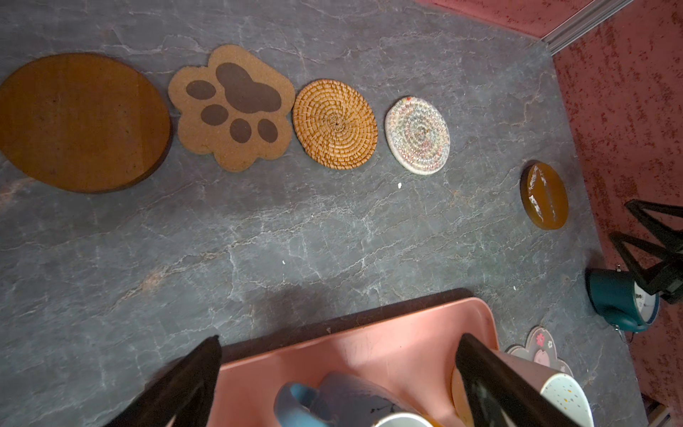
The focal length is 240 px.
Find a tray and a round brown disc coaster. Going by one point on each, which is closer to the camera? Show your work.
Tray: pixel (399, 352), depth ~ 26.9 cm
Round brown disc coaster: pixel (86, 120), depth ~ 19.3 cm
Compare the depths: 19.3 < 26.9
Closer to the camera: round brown disc coaster
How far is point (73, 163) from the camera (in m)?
0.186
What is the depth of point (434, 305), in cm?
30.1
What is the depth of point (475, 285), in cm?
33.0
